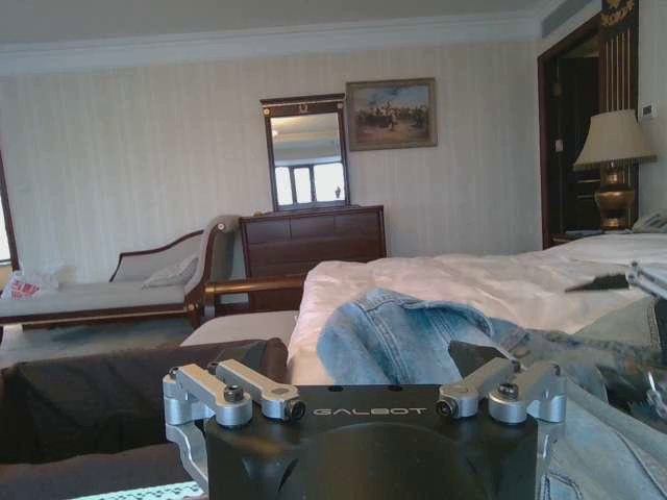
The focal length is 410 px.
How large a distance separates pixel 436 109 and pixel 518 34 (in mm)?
1011

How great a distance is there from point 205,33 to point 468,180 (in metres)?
2.616

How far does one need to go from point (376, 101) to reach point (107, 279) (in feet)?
9.425

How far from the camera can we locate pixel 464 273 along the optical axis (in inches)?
54.05

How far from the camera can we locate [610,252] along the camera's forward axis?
1.436m

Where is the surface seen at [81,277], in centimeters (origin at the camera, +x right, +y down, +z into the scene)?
(-225.8, 20.4, 363.6)

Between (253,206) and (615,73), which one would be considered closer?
(615,73)

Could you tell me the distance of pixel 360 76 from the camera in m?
3.610

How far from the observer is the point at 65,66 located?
3.451m

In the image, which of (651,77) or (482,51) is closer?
(651,77)

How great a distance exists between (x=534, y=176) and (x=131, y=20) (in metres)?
3.597

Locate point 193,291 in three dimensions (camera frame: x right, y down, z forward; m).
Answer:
(-1.041, 0.267, 3.010)

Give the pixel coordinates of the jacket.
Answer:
(417, 333)

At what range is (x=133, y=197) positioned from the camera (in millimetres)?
3608

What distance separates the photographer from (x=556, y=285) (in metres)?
1.015

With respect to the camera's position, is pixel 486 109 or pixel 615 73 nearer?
pixel 615 73

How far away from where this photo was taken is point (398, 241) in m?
3.759

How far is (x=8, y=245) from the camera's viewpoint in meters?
3.570
